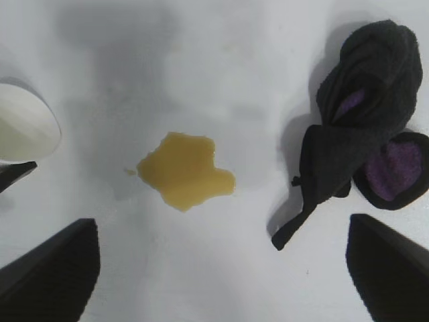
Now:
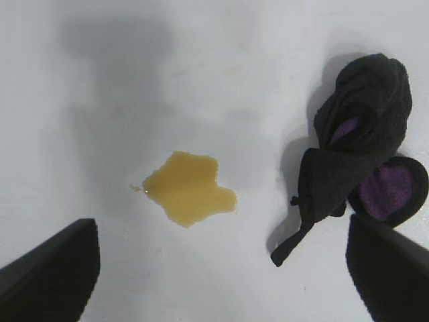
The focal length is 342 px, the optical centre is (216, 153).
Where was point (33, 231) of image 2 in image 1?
[26, 218]
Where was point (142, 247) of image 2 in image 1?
[138, 232]
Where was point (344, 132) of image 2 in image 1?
[349, 106]
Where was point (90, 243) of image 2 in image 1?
on the gripper
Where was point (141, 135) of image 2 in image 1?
[133, 115]
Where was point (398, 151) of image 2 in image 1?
[407, 126]
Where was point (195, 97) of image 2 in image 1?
[189, 74]
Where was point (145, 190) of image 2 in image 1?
[140, 174]
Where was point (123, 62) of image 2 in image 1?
[112, 37]
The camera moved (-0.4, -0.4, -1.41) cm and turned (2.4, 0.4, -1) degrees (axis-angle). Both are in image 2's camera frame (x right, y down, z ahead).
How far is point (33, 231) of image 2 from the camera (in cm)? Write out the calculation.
Match in image 1: (26, 218)
Lens distortion: small
Without the rotation = (26, 218) rotated by (-2.4, -0.4, 1) degrees = (20, 230)
Disparity in x = 20 - 33 = -13 px
Pixels from centre = 20 - 216 = -196 px
Depth = (focal length * move right - pixels from centre * move ahead) / disparity = (342 * (-0.4) - (-196) * (-1.41)) / (-13) = (-136.8 - 276.36) / (-13) = -413.16 / (-13) = 31.8 cm
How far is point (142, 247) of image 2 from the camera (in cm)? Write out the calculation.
Match in image 1: (138, 232)
Lens distortion: small
Without the rotation = (138, 232) rotated by (-2.4, -0.4, 1) degrees = (133, 246)
Disparity in x = 133 - 142 = -9 px, too small to triangulate
Depth by eye: about 29.6 cm
